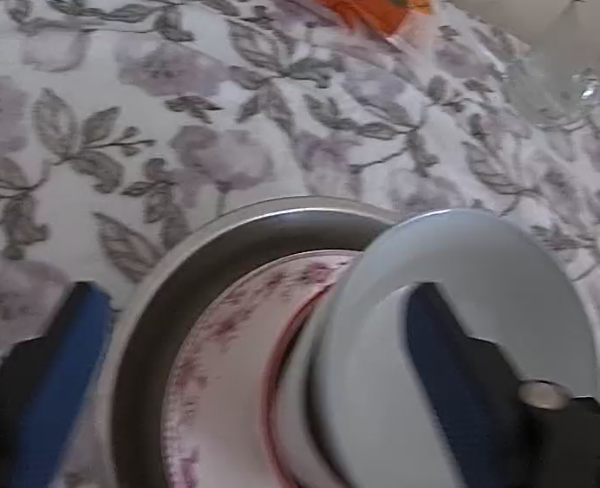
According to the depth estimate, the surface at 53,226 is 0.277 m from the camera.
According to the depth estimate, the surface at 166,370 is 0.218 m from the camera.
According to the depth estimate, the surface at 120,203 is 0.300 m from the camera.
